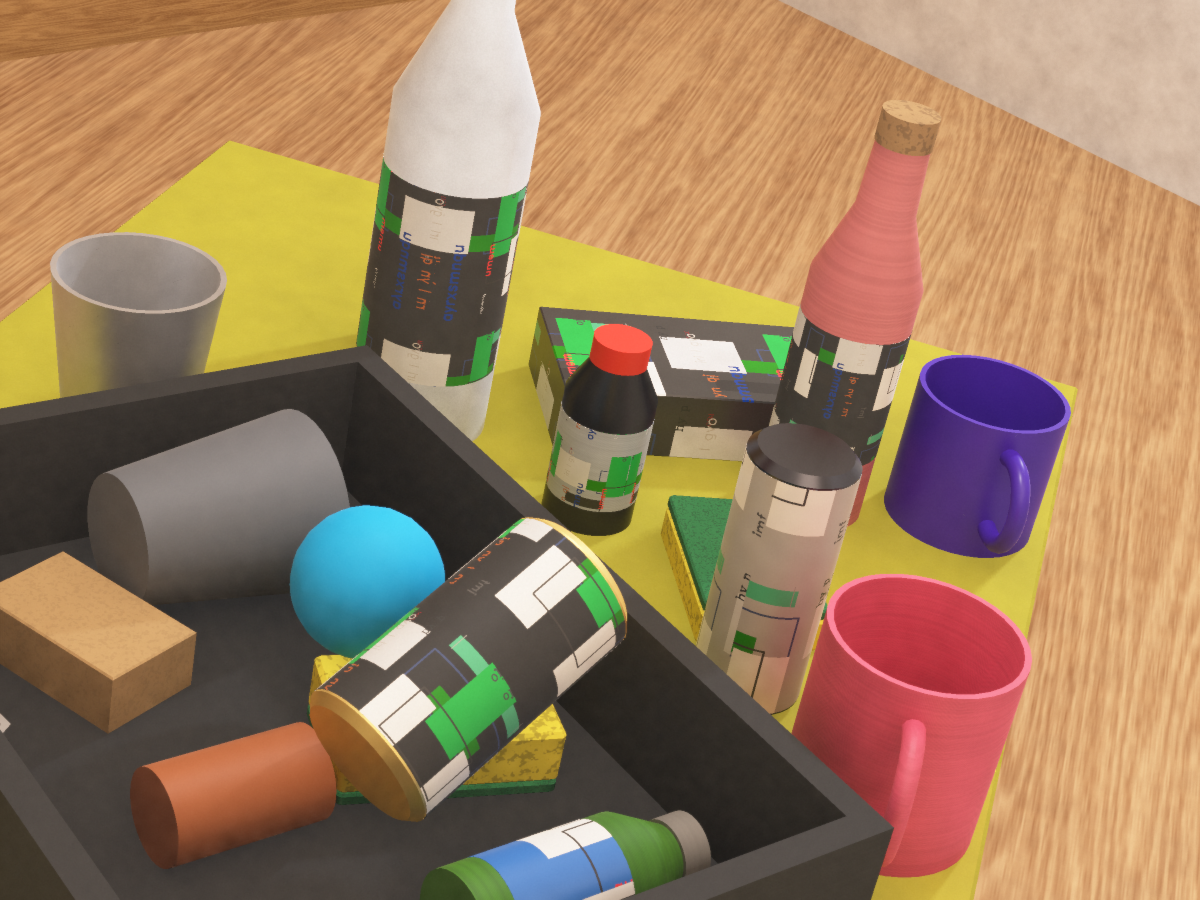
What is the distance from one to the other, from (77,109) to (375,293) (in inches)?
94.49

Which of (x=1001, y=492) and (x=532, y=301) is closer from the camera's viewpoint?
(x=1001, y=492)

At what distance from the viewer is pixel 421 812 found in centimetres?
86.2

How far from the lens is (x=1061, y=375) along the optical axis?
325.1cm

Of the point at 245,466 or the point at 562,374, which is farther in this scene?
the point at 562,374

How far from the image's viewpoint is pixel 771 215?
140.08 inches

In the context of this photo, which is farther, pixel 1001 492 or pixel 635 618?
pixel 1001 492

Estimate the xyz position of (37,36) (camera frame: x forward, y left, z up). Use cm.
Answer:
(354.6, 89.8, 66.0)

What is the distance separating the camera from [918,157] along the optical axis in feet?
3.624

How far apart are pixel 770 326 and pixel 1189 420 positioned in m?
2.037

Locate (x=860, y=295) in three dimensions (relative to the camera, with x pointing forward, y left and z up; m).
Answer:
(1.126, -0.132, 0.078)

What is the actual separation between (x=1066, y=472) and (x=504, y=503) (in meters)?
2.086

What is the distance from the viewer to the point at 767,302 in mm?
1427

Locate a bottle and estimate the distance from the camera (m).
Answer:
(863, 297), 1.126 m

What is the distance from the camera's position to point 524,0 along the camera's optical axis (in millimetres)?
4216

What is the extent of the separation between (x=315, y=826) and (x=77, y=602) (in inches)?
5.91

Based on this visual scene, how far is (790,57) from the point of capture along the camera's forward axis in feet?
13.830

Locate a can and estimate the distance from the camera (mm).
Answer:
(469, 668), 863 mm

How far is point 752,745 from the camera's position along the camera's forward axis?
0.909 meters
